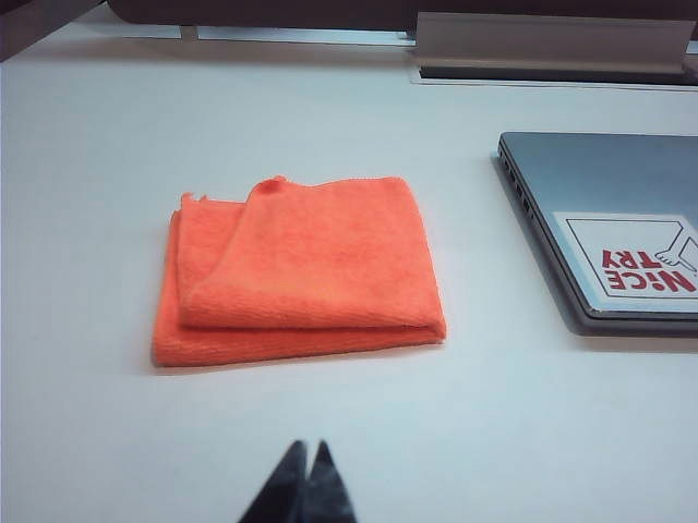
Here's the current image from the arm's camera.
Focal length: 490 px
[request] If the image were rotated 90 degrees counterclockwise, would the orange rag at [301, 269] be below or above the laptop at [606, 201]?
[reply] below
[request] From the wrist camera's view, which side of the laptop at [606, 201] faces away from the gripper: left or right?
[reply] right
